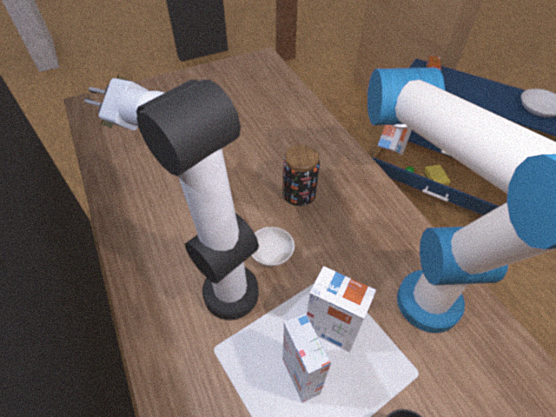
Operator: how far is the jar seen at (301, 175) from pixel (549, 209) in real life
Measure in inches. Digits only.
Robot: 22.5
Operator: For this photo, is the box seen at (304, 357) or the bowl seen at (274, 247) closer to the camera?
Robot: box
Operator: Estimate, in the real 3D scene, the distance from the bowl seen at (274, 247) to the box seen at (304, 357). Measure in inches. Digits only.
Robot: 14.4
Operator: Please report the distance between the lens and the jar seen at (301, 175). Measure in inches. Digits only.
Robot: 36.2
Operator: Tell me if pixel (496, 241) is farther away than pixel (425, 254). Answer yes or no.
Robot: No.
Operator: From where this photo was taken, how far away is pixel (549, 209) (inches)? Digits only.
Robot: 15.7
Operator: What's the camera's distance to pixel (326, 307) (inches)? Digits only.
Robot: 27.1
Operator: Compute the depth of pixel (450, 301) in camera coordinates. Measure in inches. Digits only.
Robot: 29.6
